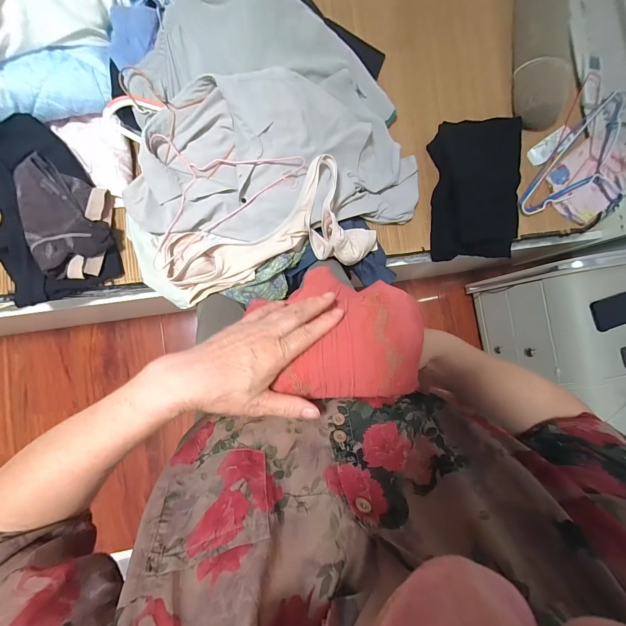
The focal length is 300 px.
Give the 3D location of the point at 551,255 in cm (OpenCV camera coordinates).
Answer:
(80.4, -19.5, 101.6)

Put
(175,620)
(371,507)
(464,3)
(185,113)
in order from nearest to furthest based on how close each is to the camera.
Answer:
(175,620) < (371,507) < (185,113) < (464,3)

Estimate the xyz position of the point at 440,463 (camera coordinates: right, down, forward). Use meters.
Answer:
(0.105, 0.124, 0.249)

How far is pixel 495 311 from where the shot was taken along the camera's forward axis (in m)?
1.049

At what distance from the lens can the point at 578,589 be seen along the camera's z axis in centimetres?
17.5

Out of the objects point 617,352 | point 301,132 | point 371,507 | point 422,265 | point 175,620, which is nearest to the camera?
point 175,620

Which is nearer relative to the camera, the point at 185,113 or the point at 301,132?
the point at 185,113

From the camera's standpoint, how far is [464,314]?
4.002 feet

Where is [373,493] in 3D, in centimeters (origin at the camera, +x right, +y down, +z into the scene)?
(4.9, 14.5, 24.2)

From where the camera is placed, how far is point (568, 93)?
78.5cm

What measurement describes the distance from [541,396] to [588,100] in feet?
3.164

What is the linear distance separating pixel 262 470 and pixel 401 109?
93.2 cm

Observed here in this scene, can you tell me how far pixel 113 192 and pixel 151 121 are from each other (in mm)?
190

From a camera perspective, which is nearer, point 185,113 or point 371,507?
point 371,507

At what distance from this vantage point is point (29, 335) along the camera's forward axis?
1004mm

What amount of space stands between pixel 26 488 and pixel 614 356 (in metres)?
1.113

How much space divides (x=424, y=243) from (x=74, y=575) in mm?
794

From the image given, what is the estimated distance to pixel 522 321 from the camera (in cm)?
93.5

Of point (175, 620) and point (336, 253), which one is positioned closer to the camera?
point (175, 620)

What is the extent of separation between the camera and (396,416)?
0.301 meters

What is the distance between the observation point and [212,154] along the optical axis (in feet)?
1.961

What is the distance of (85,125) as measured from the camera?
63.7 centimetres

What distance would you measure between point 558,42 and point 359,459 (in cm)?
111.0
